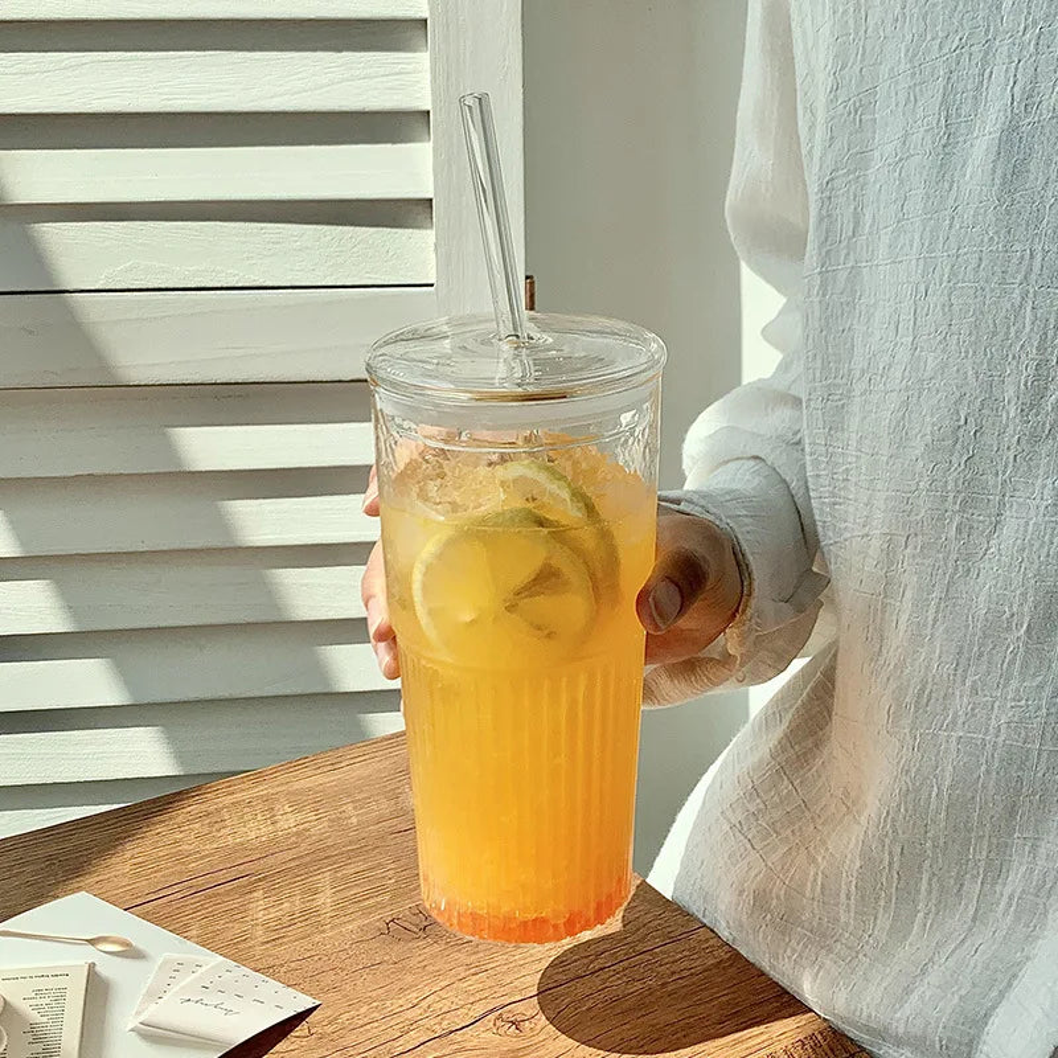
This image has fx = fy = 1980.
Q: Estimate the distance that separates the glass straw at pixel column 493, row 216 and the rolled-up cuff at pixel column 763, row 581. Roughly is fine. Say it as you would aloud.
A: one hundred seventy millimetres
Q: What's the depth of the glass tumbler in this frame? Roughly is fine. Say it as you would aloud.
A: five hundred fifty-two millimetres
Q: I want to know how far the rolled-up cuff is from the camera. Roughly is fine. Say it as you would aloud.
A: six hundred seventy-four millimetres
